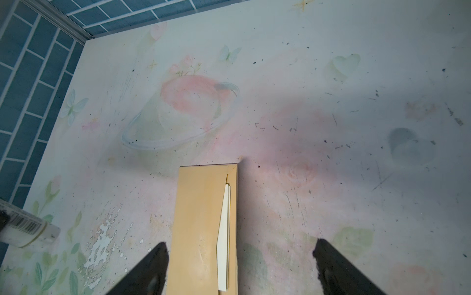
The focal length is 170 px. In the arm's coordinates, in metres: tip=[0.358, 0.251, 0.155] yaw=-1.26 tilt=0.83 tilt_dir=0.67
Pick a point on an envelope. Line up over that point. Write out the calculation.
Envelope: pixel (199, 216)
Going straight down, the gripper lands at: (276, 226)
Error right in the image ≈ -0.116 m
Error up in the image ≈ 0.009 m
Image right, in the arm's axes = (cos(yaw), sin(yaw)) = (cos(-1.26), sin(-1.26)) = (0.306, -0.952)
Image up, in the arm's axes = (-sin(yaw), cos(yaw)) = (0.952, 0.306)
Move = error right × image right + error up × image up = -0.116 × (0.306, -0.952) + 0.009 × (0.952, 0.306) = (-0.027, 0.113) m
Goal = tip + move = (0.358, 0.251) + (-0.027, 0.113) = (0.331, 0.364) m
Length of the move = √((-0.027)² + 0.113²) = 0.116 m
Lined up before the move (within 0.02 m)? 0.116 ≥ 0.02, so no
